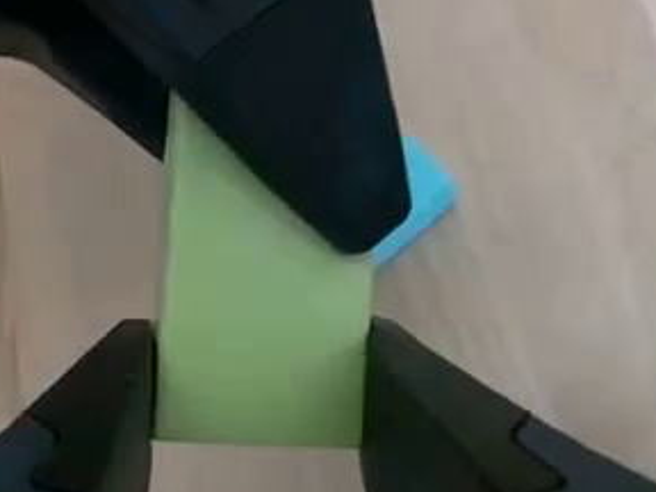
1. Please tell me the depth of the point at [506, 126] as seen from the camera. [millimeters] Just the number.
190
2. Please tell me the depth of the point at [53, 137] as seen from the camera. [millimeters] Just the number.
228
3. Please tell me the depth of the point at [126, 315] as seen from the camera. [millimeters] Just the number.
206
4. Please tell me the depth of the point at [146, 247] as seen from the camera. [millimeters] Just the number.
209
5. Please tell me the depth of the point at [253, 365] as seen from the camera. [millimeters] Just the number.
100
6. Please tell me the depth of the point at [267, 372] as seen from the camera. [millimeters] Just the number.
101
